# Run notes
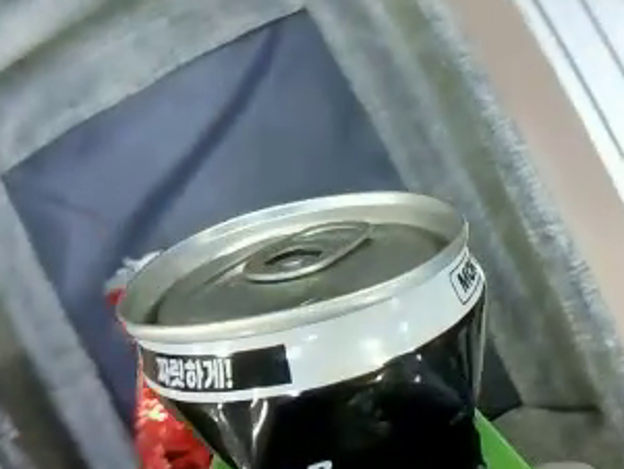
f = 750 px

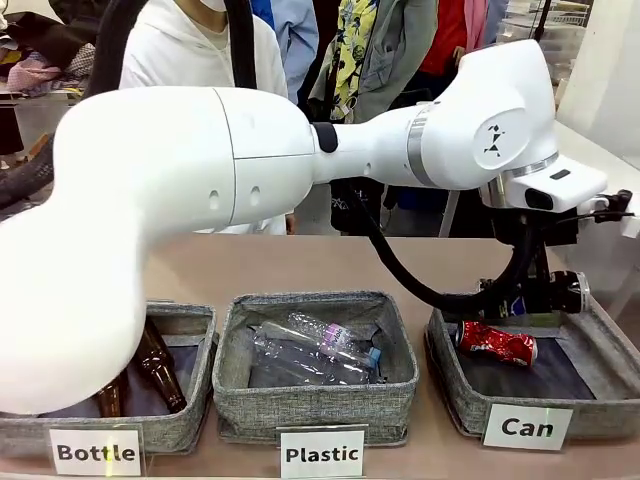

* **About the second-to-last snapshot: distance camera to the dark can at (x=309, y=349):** 0.11 meters
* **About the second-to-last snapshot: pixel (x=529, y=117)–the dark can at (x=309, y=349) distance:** 0.25 meters
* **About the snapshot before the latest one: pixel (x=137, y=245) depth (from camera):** 0.32 meters
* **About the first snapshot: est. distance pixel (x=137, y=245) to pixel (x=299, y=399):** 0.23 meters
